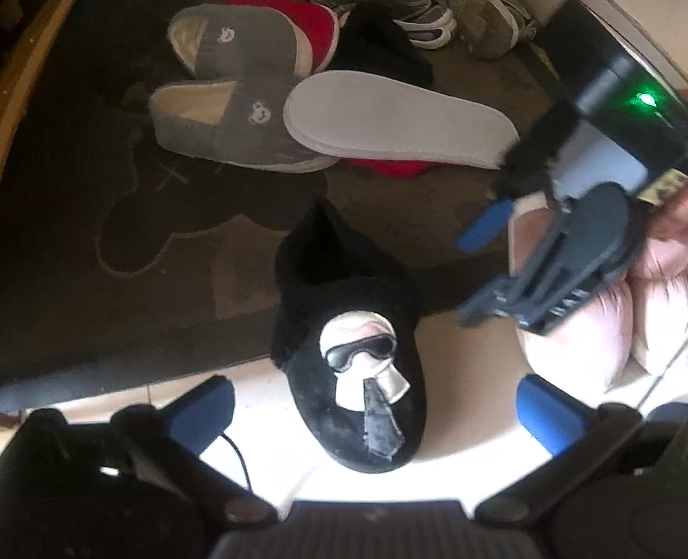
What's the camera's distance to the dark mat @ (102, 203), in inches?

19.2 inches from the camera.

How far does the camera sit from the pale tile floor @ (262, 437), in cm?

The pale tile floor @ (262, 437) sits about 36.8 centimeters away.

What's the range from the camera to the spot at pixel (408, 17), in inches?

21.3 inches from the camera.

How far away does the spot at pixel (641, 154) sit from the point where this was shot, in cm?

The camera is 14.4 centimeters from the spot at pixel (641, 154).

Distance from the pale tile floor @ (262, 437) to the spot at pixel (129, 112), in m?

Approximately 0.489 meters.

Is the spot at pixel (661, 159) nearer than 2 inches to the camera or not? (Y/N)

N

